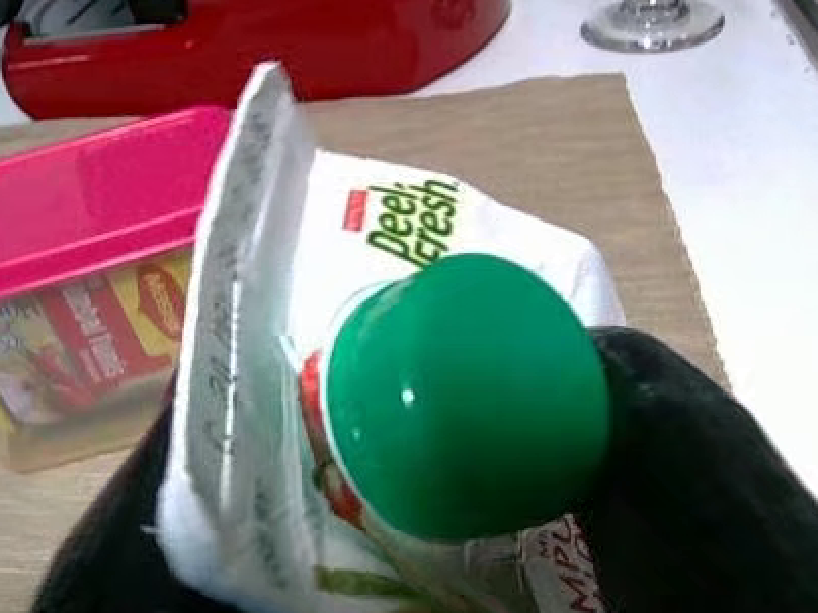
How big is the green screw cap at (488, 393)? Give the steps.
Real size: about 2.5 cm
Endpoints: (343, 466), (591, 342)
Size in pixels = sqrt((591 - 343)^2 + (466 - 342)^2) = 277 px
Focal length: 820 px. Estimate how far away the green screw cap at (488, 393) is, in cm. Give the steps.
Depth = focal length * real size / size in pixels = 820 * 2.5 / 277 = 7.4 cm
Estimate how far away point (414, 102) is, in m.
0.371
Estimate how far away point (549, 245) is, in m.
0.108
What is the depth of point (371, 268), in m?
0.091
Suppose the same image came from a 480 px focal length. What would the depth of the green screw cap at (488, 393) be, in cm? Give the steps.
Depth = focal length * real size / size in pixels = 480 * 2.5 / 277 = 4.3 cm
